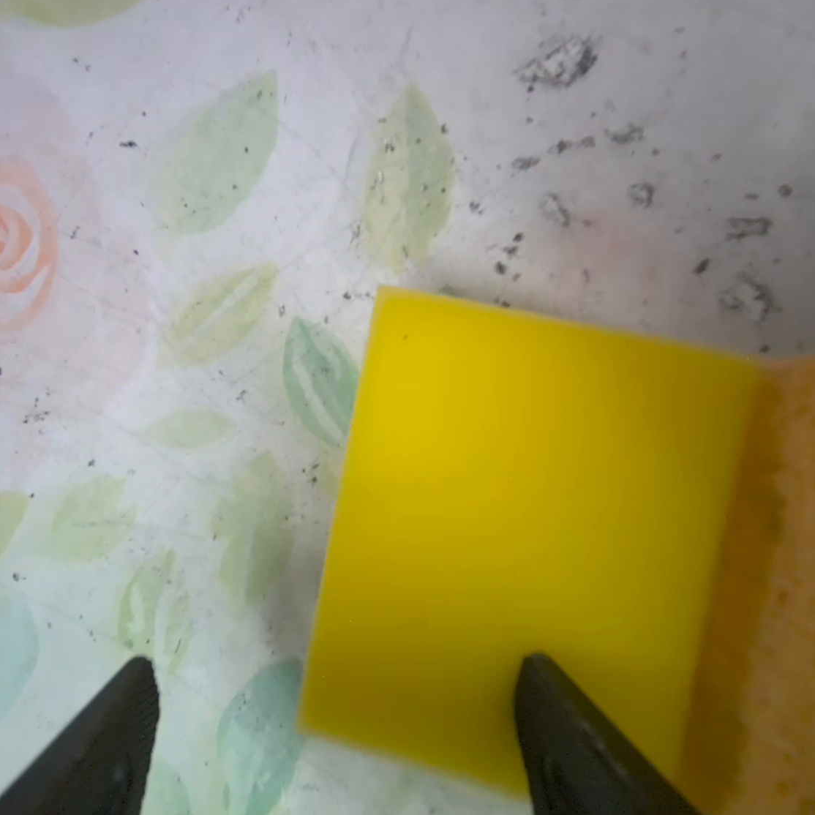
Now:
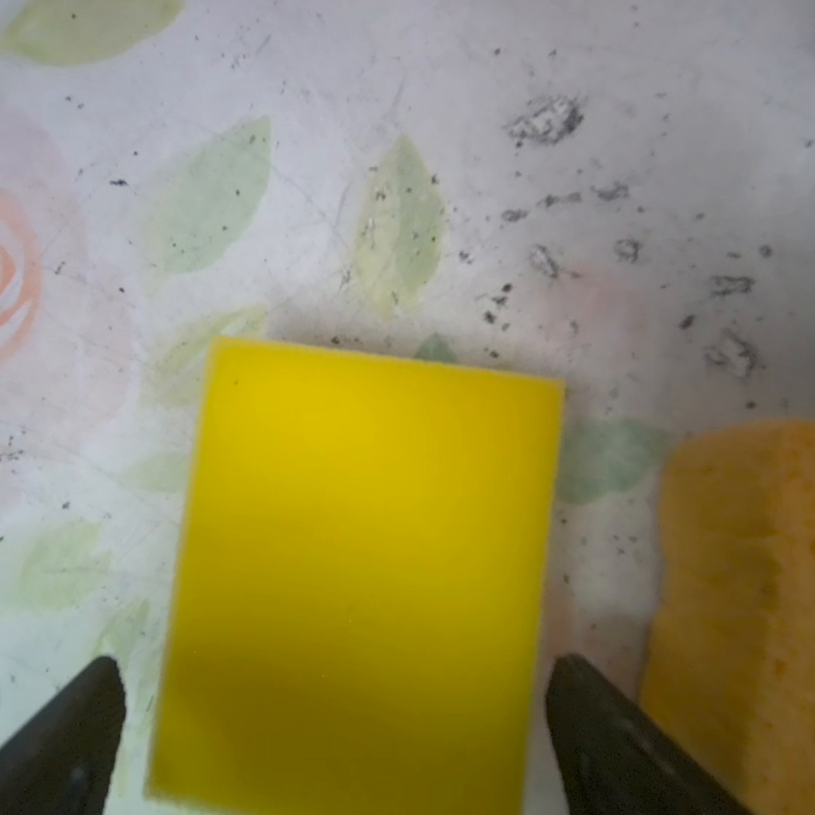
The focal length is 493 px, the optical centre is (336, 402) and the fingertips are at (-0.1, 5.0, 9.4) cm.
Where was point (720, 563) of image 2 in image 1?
[728, 498]
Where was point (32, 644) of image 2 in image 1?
[65, 593]
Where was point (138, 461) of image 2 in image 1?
[158, 419]
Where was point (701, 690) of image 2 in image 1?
[708, 620]
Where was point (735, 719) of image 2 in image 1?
[736, 646]
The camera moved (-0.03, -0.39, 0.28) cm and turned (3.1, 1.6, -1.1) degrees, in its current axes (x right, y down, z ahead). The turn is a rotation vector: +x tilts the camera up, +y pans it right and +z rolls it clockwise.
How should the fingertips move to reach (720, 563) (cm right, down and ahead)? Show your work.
In image 1: (728, 498)
Lens distortion: small, but non-square pixels can throw off triangulation
Depth ~ 9.1 cm
Right of the camera ~ 7.1 cm
Down from the camera ~ 2.8 cm
From the fingertips = (right, down, depth) - fingertips = (7.1, 2.8, 9.1) - (-0.1, 5.0, 9.4) = (7.2, -2.2, -0.3) cm
Between the fingers? no
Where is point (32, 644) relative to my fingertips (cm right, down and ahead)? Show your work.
In image 1: (65, 593)
Lens distortion: small, but non-square pixels can throw off triangulation
Depth ~ 12.9 cm
Right of the camera ~ -8.0 cm
Down from the camera ~ 5.9 cm
From the fingertips = (right, down, depth) - fingertips = (-8.0, 5.9, 12.9) - (-0.1, 5.0, 9.4) = (-7.9, 0.9, 3.5) cm
Between the fingers? no
